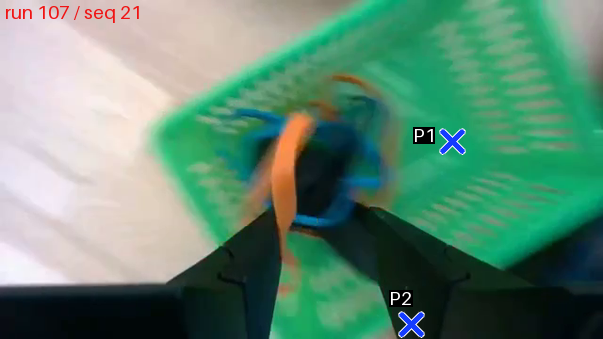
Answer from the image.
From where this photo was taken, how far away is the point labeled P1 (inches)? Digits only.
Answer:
6.7
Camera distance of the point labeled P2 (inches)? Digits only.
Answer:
3.0
